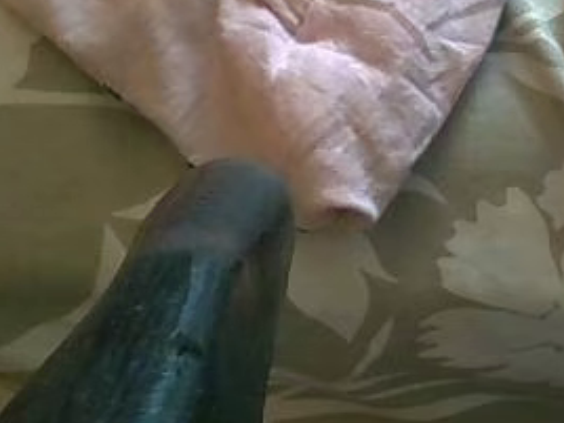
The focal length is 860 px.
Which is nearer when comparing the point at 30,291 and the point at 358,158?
the point at 358,158

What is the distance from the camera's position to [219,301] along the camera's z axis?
0.236 ft

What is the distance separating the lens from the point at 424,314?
0.798 feet

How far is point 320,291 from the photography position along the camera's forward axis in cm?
24.2

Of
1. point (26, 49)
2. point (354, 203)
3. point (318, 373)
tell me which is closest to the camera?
point (354, 203)

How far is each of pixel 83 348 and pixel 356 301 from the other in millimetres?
180

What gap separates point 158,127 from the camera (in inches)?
9.08

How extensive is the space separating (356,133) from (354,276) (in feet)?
0.157

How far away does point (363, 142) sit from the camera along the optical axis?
0.683 ft

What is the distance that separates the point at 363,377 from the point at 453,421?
5.1 cm

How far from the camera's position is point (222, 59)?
0.218 m

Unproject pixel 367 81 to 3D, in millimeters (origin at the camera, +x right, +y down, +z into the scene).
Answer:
(21, -33, 211)

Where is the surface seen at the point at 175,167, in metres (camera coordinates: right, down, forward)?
(-0.028, -0.012, 0.236)

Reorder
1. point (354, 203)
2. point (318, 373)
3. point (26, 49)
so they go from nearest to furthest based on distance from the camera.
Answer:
1. point (354, 203)
2. point (26, 49)
3. point (318, 373)

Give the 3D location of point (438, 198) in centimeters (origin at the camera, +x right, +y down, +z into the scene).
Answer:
(4.3, -0.3, 23.1)

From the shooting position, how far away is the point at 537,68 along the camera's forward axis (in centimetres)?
22.6

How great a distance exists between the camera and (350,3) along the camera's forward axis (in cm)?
21.6

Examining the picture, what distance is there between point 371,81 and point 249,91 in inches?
1.21

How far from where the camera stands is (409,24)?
216 millimetres

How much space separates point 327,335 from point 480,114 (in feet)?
0.264

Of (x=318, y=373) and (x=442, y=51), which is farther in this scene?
(x=318, y=373)

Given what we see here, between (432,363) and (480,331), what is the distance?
0.023m

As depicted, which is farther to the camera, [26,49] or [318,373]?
[318,373]
